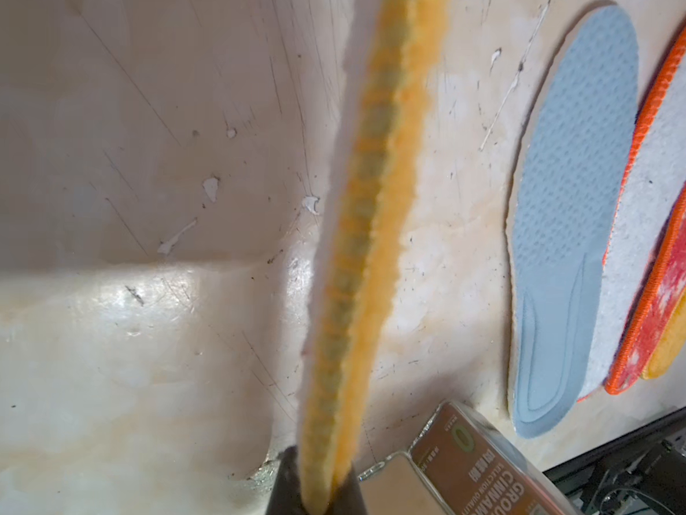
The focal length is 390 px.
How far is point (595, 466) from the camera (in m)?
0.381
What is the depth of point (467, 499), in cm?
19.0
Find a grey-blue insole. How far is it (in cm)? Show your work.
Location: (577, 155)
Edges: (518, 433), (603, 7)
Size in the image = sqrt((603 - 518)**2 + (433 - 7)**2) = 434 px
Actual size ~ 23.3 cm
Depth = focal length * actual size / size in the image = 390 * 23.3 / 434 = 20.9 cm
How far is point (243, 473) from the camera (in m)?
0.173
